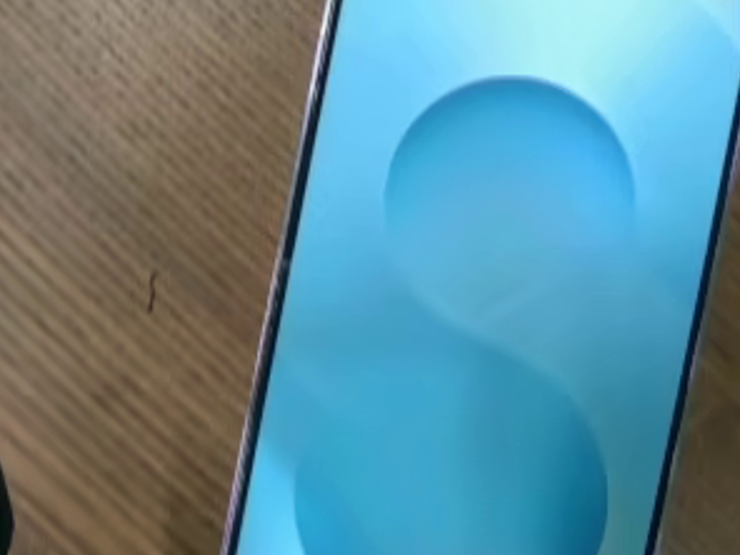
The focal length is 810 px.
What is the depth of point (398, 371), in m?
0.139
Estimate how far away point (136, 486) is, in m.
0.141
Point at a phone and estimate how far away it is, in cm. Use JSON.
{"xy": [536, 63], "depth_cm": 13.9}
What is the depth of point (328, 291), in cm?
13.9
